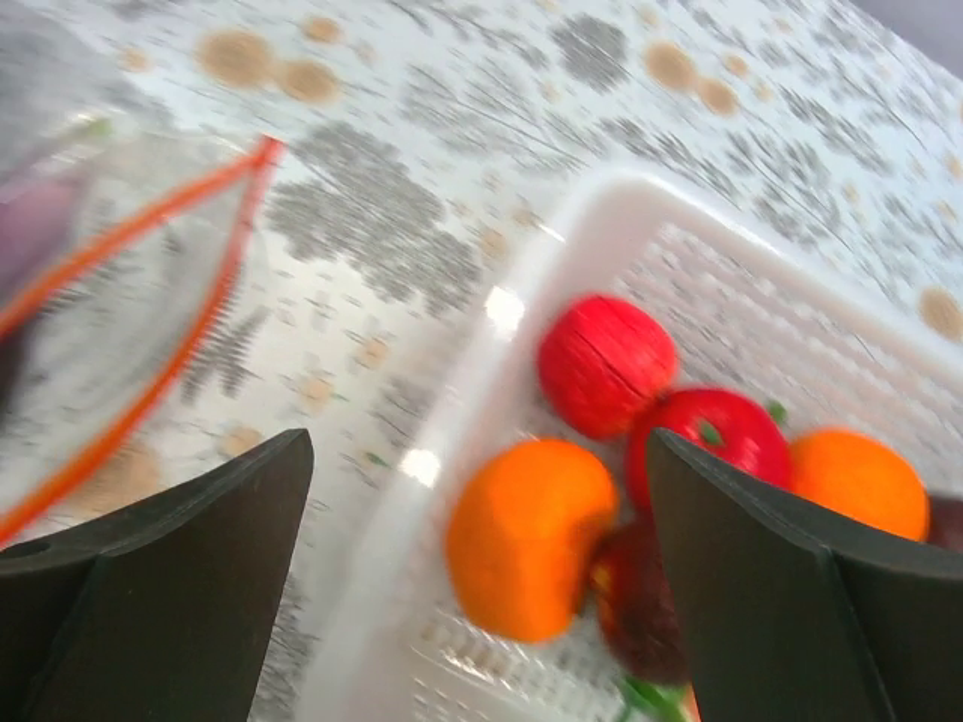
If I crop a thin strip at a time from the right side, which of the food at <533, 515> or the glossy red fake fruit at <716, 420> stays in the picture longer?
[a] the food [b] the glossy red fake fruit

a

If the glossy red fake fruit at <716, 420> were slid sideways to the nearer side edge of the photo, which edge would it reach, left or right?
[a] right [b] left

a

